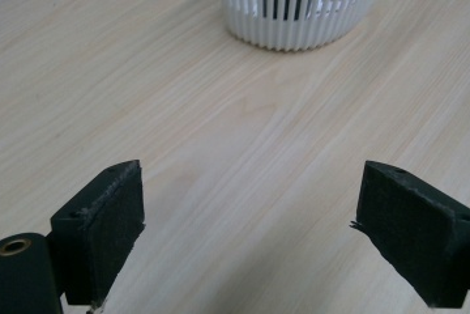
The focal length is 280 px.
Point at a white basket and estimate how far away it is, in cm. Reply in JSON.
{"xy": [307, 22], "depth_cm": 21.1}
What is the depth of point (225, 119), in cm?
20.8
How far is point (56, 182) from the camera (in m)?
0.194
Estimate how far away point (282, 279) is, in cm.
15.1
